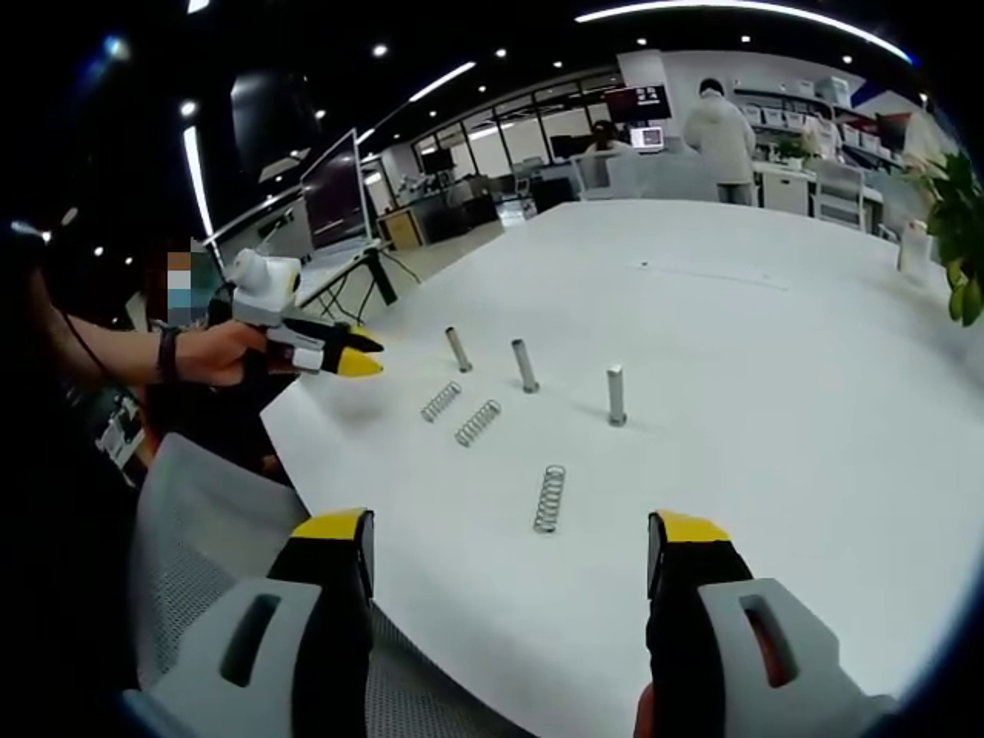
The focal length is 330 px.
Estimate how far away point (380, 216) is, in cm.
480.9
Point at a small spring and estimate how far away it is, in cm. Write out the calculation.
Pixel: (452, 391)
Edges: (424, 418), (458, 384)
Apparent size = sqrt((458 - 424)**2 + (418 - 384)**2) = 48 px
Physical size ~ 5.6 cm
Distance = focal length * physical size / apparent size = 330 * 5.6 / 48 = 38.5 cm
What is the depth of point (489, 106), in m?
4.36
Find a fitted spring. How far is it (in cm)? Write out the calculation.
Pixel: (469, 431)
Edges: (459, 442), (498, 403)
Apparent size = sqrt((498 - 459)**2 + (442 - 403)**2) = 55 px
Physical size ~ 5.6 cm
Distance = focal length * physical size / apparent size = 330 * 5.6 / 55 = 33.6 cm
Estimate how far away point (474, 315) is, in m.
0.52
